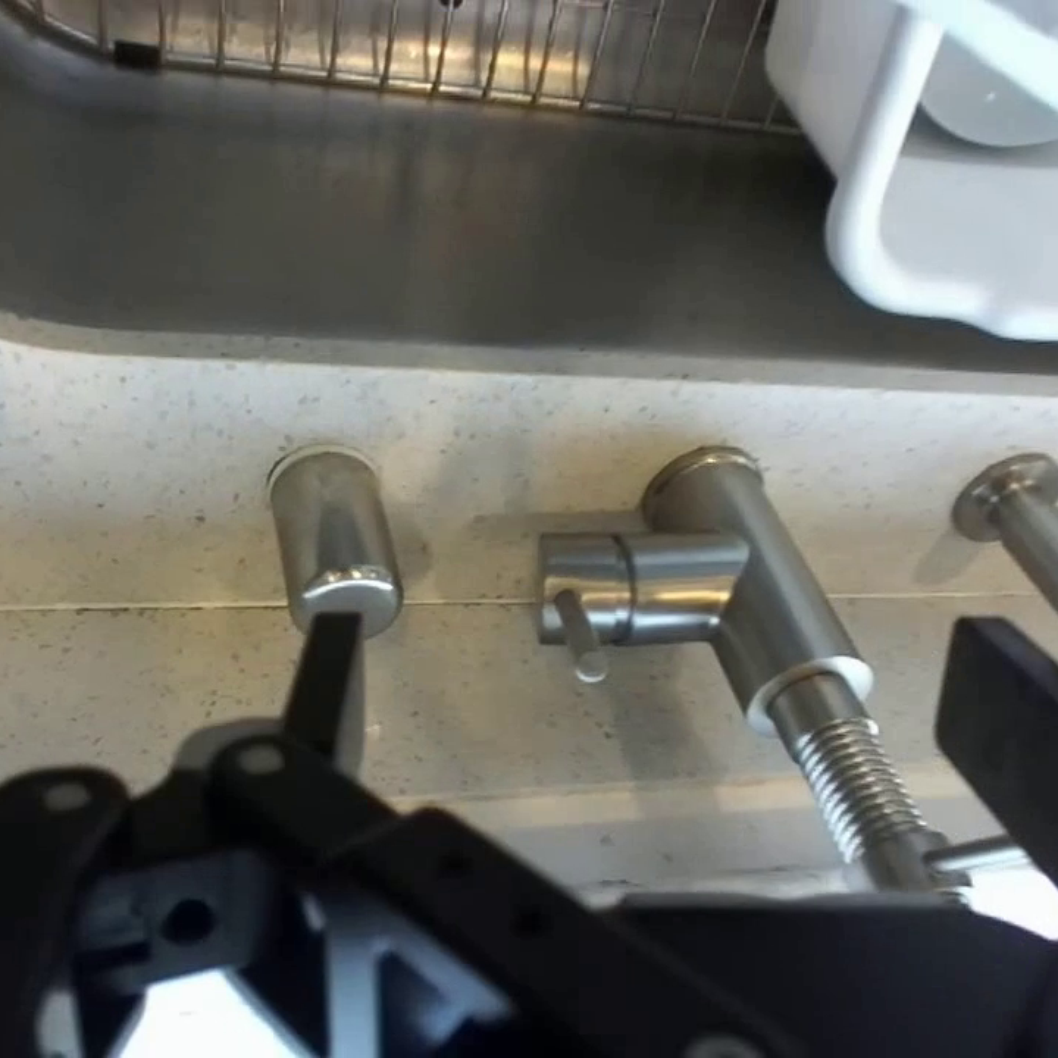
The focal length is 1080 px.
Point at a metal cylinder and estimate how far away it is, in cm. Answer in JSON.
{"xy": [334, 535], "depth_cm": 39.6}
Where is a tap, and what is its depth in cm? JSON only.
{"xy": [775, 594], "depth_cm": 41.0}
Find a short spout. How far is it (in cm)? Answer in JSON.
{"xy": [1054, 544], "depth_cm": 48.4}
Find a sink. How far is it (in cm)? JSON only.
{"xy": [381, 222], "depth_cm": 47.4}
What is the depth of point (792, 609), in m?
0.405
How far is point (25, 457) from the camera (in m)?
0.398
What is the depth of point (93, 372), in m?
0.378
